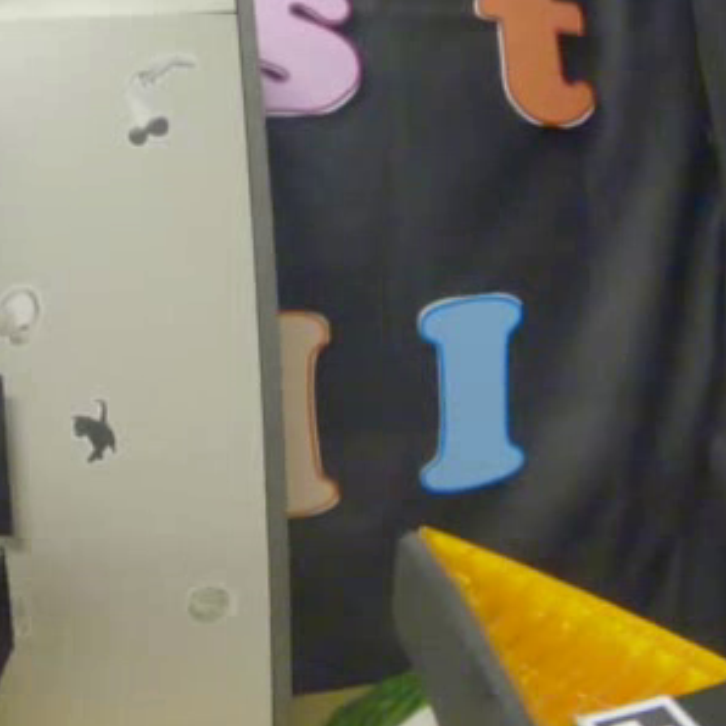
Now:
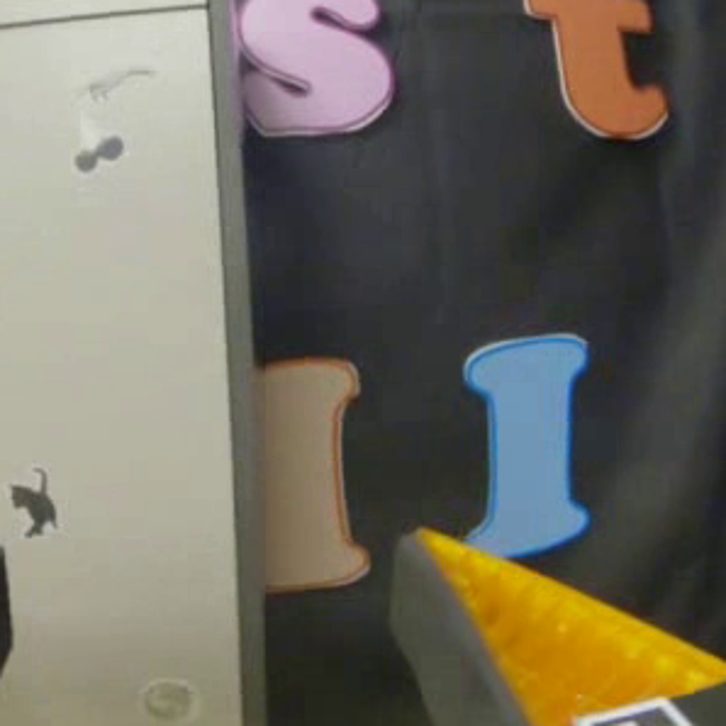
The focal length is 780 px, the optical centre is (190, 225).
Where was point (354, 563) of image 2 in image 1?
[326, 495]
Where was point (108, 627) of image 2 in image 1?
[155, 543]
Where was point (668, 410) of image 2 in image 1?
[593, 361]
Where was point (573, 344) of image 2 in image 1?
[510, 303]
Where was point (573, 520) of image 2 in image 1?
[511, 458]
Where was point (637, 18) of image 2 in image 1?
[571, 21]
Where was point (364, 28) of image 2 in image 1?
[335, 23]
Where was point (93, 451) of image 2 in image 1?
[140, 391]
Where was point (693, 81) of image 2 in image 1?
[617, 78]
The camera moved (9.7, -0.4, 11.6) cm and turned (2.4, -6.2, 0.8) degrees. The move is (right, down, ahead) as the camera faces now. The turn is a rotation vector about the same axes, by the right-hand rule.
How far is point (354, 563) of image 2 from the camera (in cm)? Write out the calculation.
Same point in image 1: (326, 495)
Lens distortion: too large to triangulate
Estimated depth ≈ 81.1 cm
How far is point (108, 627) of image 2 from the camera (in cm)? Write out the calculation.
Same point in image 1: (155, 543)
Lens distortion: too large to triangulate
Estimated depth ≈ 47.6 cm
